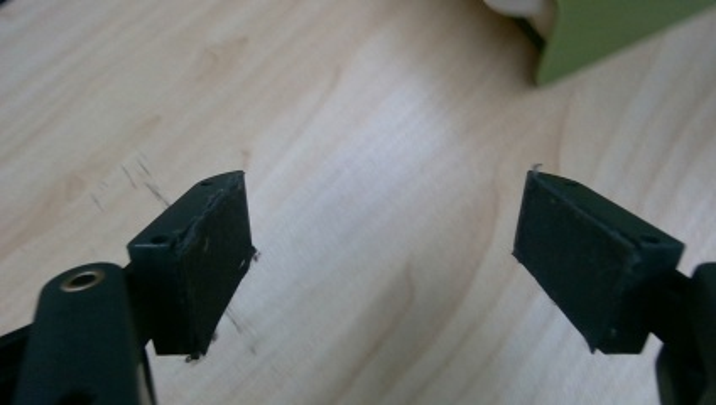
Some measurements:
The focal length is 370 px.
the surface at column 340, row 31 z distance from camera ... 0.207 m
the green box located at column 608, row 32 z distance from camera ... 0.155 m
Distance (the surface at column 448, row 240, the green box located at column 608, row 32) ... 0.112 m
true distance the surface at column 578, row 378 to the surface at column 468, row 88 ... 0.131 m
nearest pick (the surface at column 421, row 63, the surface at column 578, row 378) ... The surface at column 578, row 378
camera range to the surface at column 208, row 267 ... 0.080 m
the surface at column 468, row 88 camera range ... 0.178 m
